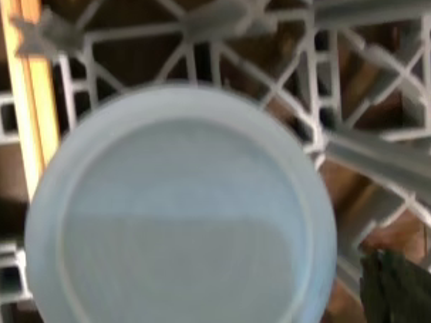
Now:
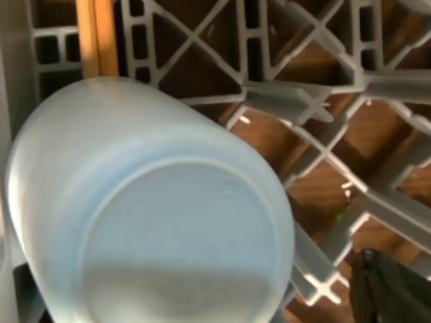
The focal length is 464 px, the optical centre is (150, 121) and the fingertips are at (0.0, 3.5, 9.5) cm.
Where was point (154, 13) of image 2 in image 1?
[98, 77]
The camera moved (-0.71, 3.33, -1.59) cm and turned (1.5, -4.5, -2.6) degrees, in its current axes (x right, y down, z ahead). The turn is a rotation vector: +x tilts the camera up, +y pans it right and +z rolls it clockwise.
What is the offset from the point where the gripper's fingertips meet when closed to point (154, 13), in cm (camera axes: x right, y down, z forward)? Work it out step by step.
In image 1: (98, 77)
Lens distortion: small
With the camera's turn undone = (98, 77) rotated by (-1.5, 4.5, 2.6) degrees = (136, 88)
Parallax in y = 88 − 13 = 75 px
Pixels from centre = 88 − 121 = -33 px
Depth = (focal length × move down − pixels from centre × move ahead) / parallax = (464 × 3.33 − (-33) × (-1.59)) / 75 = (1545.12 − 52.47) / 75 = 1492.65 / 75 = 19.9 cm
Right of the camera = (x − centre x) × depth / focal length = (154 − 150) × 19.9 / 464 = 0.2 cm
Down from the camera = (y − centre y) × depth / focal length = (13 − 121) × 19.9 / 464 = -4.6 cm
From the fingertips = (right, down, depth) − fingertips = (0.2, -4.6, 19.9) − (0.0, 3.5, 9.5) = (0.2, -8.1, 10.4) cm
Is that point where the fingertips would close? no
